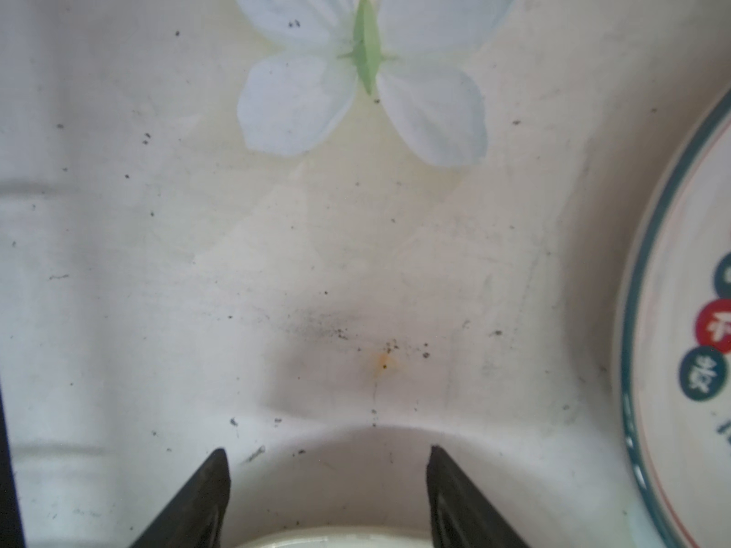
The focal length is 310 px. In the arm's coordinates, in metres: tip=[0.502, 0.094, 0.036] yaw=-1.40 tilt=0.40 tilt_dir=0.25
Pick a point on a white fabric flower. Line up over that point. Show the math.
White fabric flower: at (343, 42)
Spot straight below the gripper: (325, 431)
Gap right in the picture ≈ 0.007 m
Gap up in the picture ≈ 0.130 m
Picture right, in the arm's axes = (cos(yaw), sin(yaw)) = (cos(-1.40), sin(-1.40)) = (0.170, -0.985)
Picture up, in the arm's axes = (-sin(yaw), cos(yaw)) = (0.985, 0.170)
Move = gap right · picture right + gap up · picture up = 0.007 · (0.170, -0.985) + 0.130 · (0.985, 0.170) = (0.129, 0.015) m
Goal = tip + move = (0.502, 0.094) + (0.129, 0.015) = (0.631, 0.109) m
Length of the move = √(0.129² + 0.015²) = 0.130 m
Lined up already (within 0.02 m)? 0.130 ≥ 0.02, so no
